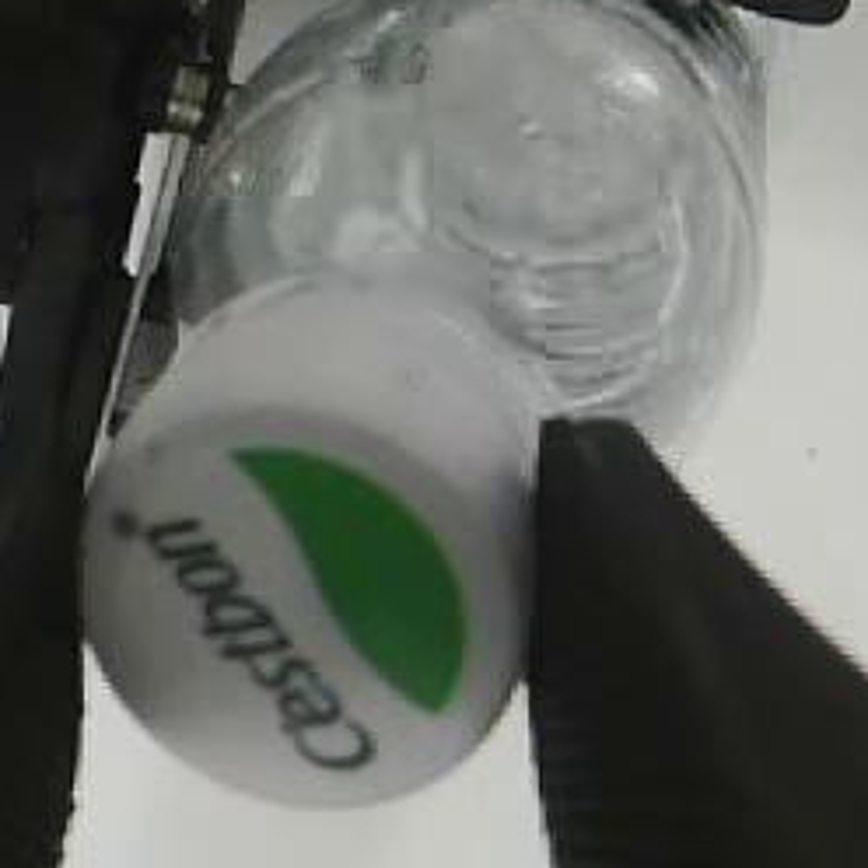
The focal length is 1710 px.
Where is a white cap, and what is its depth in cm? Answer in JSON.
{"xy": [306, 600], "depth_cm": 11.5}
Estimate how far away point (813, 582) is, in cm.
29.3
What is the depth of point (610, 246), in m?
0.172
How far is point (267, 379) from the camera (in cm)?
11.5
